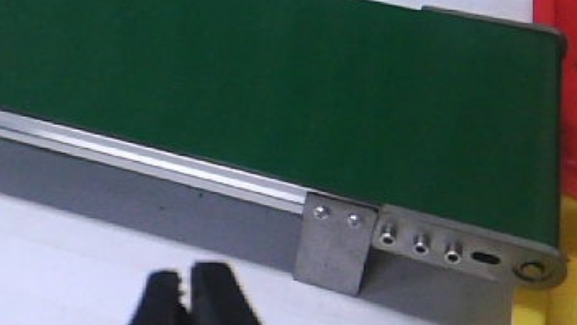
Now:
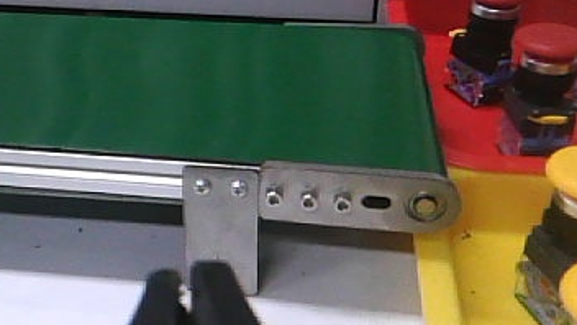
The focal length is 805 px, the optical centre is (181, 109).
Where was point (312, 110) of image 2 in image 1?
[438, 140]
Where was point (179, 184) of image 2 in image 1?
[299, 203]
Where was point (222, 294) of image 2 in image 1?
on the gripper
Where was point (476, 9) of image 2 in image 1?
out of view
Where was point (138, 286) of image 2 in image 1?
[249, 267]
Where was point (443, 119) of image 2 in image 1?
[569, 107]
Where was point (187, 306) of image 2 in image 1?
on the gripper
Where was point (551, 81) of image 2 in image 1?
out of view
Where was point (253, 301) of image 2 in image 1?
[352, 301]
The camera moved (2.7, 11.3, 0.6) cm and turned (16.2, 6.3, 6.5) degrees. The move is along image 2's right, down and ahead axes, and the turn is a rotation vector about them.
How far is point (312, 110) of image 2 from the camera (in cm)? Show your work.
Same point in image 1: (438, 140)
Lens distortion: small
Without the rotation = (438, 140) rotated by (-16.2, -6.3, -6.5) degrees = (368, 346)
Disparity in y = 346 - 110 = 236 px
Pixels from centre = 346 - 109 = 237 px
Depth = (focal length * move down - pixels from centre * move ahead) / disparity = (805 * 11.3 - 237 * 0.6) / 236 = (9096.5 - 142.2) / 236 = 8954.3 / 236 = 37.9 cm
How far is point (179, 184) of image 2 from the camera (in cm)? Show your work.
Same point in image 1: (299, 203)
Lens distortion: small
Without the rotation = (299, 203) rotated by (-16.2, -6.3, -6.5) degrees = (239, 435)
Disparity in y = 435 - 184 = 251 px
Pixels from centre = 435 - 109 = 326 px
Depth = (focal length * move down - pixels from centre * move ahead) / disparity = (805 * 11.3 - 326 * 0.6) / 251 = (9096.5 - 195.6) / 251 = 8900.9 / 251 = 35.5 cm
